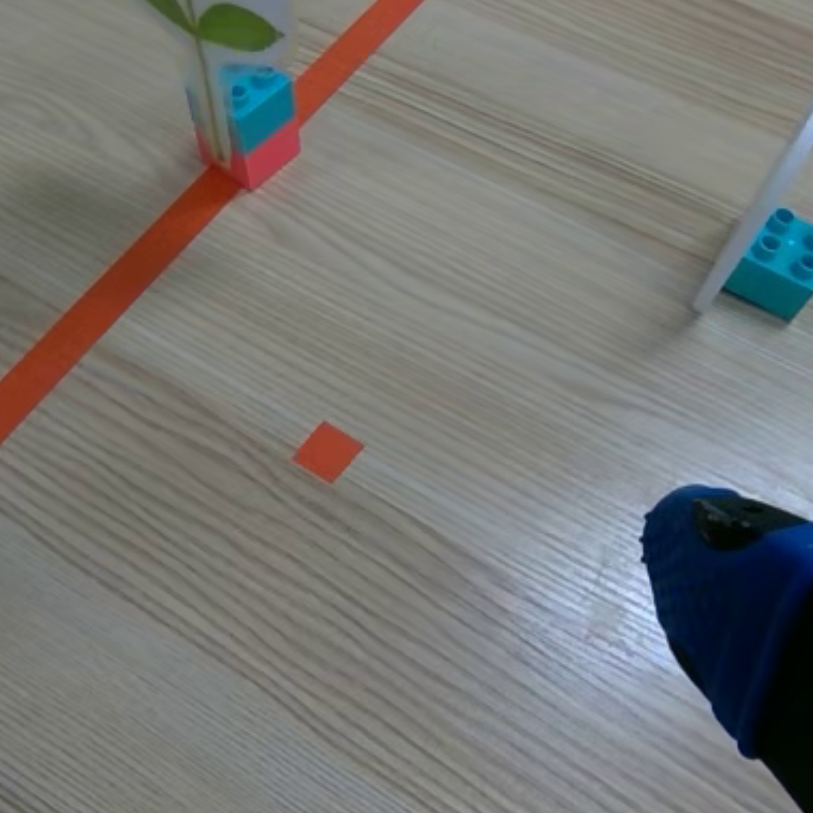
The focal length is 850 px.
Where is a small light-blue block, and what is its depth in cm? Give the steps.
Position in the image: (781, 272)
Opposite edges: (762, 306), (803, 223)
Size in the image = sqrt((803 - 762)^2 + (306 - 223)^2) = 93 px
Physical size ≈ 3.5 cm
Depth = focal length * physical size / size in the image = 850 * 3.5 / 93 = 32.0 cm
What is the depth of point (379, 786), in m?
0.268
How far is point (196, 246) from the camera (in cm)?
36.1
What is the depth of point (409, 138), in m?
0.388
